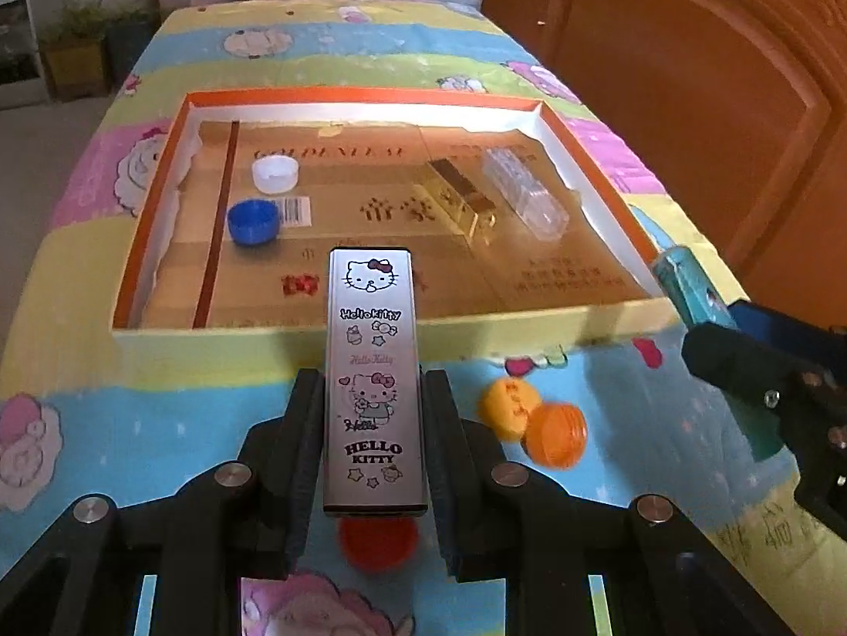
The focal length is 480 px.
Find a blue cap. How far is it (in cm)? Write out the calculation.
Location: (253, 221)
Endpoints: (227, 222), (280, 222)
Size in the image = 280 − 227 = 53 px
Physical size ≈ 3.1 cm
Distance from the camera = focal length × physical size ÷ size in the image = 480 × 3.1 ÷ 53 = 28.1 cm
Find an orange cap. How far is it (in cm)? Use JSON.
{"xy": [558, 433], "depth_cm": 19.1}
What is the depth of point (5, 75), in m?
1.349
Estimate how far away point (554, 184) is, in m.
0.347
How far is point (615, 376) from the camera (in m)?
0.229
